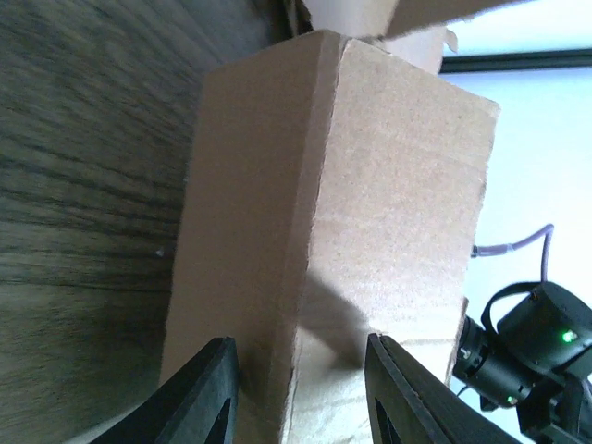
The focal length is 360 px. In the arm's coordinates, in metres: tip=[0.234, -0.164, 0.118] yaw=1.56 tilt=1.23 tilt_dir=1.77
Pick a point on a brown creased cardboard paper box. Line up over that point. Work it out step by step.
Brown creased cardboard paper box: at (326, 279)
Going straight down, the gripper lands at: (302, 357)
Error right in the picture: about -0.001 m
Error up in the picture: about 0.023 m
Picture right, in the arm's axes = (cos(yaw), sin(yaw)) = (cos(1.56), sin(1.56)) = (0.011, 1.000)
Picture up, in the arm's axes = (-sin(yaw), cos(yaw)) = (-1.000, 0.011)
Move = error right * picture right + error up * picture up = -0.001 * (0.011, 1.000) + 0.023 * (-1.000, 0.011) = (-0.023, -0.001) m
New position = tip + move = (0.234, -0.164) + (-0.023, -0.001) = (0.211, -0.165) m
Length of the move = sqrt((-0.023)^2 + (-0.001)^2) = 0.023 m
Lined up already (within 0.02 m)? 0.023 >= 0.02, so no
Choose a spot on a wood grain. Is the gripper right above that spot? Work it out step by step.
Wood grain: at (102, 78)
Going straight down, the gripper lands at: (302, 357)
Error right in the picture: about 0.050 m (measured in the arm's xy plane; from this camera angle, the point appears left of the landing spot)
Error up in the picture: about 0.084 m
Picture right, in the arm's axes = (cos(yaw), sin(yaw)) = (cos(1.56), sin(1.56)) = (0.011, 1.000)
Picture up, in the arm's axes = (-sin(yaw), cos(yaw)) = (-1.000, 0.011)
Move = error right * picture right + error up * picture up = 0.050 * (0.011, 1.000) + 0.084 * (-1.000, 0.011) = (-0.083, 0.051) m
New position = tip + move = (0.234, -0.164) + (-0.083, 0.051) = (0.151, -0.113) m
Length of the move = sqrt((-0.083)^2 + 0.051^2) = 0.097 m
Lined up (within 0.02 m)? 0.097 >= 0.02, so no
